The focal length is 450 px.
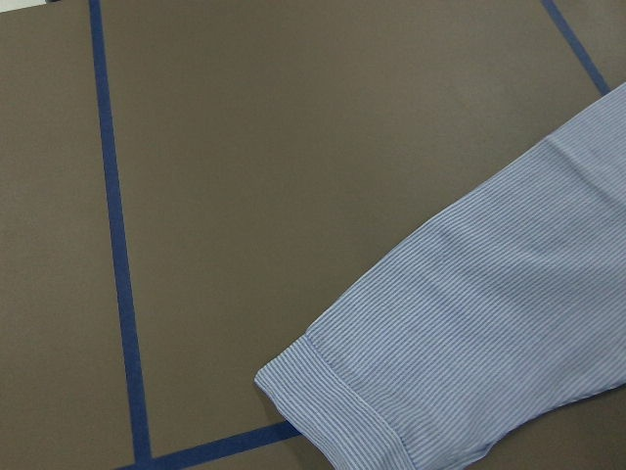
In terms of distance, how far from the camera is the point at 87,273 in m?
0.311

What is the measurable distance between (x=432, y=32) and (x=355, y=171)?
156mm

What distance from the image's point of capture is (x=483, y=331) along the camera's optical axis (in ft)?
0.973

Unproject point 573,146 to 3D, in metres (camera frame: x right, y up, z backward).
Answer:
(0.201, 0.070, -0.351)

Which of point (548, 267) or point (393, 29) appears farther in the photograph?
point (393, 29)

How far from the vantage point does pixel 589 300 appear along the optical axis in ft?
1.000

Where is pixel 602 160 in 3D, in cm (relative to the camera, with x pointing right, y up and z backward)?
(22.1, 5.9, -34.7)

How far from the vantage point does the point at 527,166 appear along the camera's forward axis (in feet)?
1.131

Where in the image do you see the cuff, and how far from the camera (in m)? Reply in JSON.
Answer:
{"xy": [332, 402], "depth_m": 0.266}

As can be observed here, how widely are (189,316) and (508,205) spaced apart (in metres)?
0.239

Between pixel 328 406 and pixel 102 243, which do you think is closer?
pixel 328 406

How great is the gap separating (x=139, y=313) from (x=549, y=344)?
26.8 centimetres

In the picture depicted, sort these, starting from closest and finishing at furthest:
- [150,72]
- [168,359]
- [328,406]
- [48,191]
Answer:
[328,406], [168,359], [48,191], [150,72]

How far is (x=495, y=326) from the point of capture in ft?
0.976

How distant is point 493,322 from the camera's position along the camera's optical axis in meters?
0.298

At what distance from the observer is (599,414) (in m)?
0.278

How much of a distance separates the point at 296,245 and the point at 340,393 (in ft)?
0.341

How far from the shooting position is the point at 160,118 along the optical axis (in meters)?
0.360
